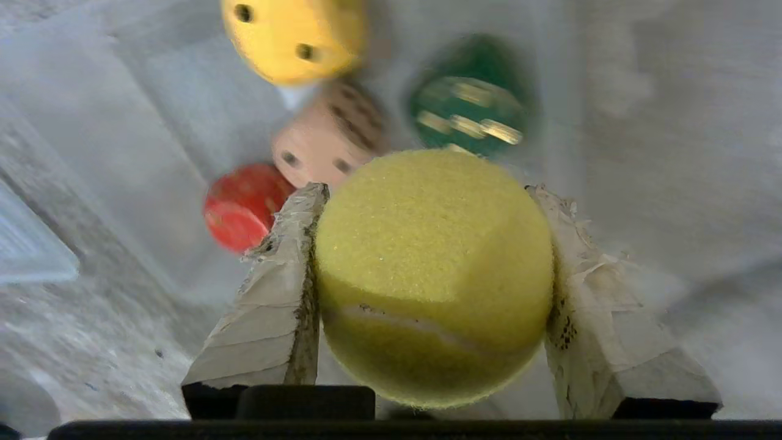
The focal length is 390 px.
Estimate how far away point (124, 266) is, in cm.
42.3
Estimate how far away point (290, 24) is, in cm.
17.3
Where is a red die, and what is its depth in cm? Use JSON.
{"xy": [248, 194], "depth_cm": 25.9}
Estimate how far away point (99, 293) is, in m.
0.47
